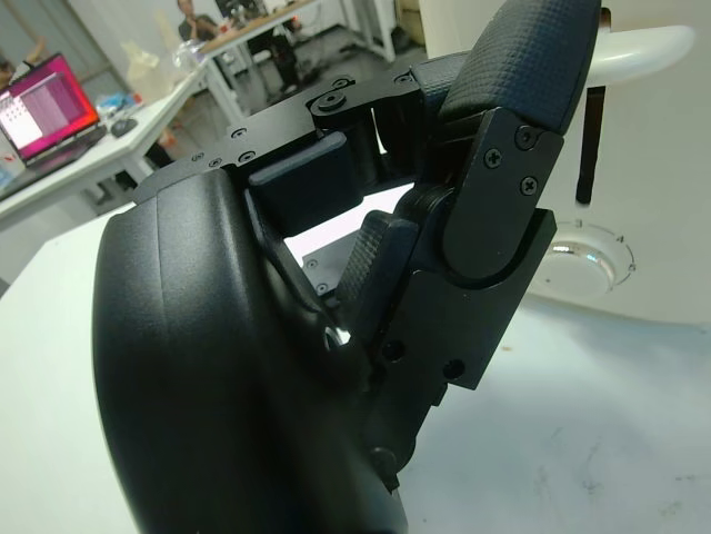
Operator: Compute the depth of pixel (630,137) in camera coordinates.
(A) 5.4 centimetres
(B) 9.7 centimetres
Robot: (B)
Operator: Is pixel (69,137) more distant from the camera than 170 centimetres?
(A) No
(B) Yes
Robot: (A)
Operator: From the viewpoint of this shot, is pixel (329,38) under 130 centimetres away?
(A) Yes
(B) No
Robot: (B)
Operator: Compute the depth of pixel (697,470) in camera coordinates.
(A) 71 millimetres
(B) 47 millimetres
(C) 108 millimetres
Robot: (C)
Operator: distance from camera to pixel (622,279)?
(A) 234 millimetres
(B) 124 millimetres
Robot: (B)
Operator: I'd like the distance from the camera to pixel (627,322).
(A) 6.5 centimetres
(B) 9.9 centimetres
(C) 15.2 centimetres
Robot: (C)
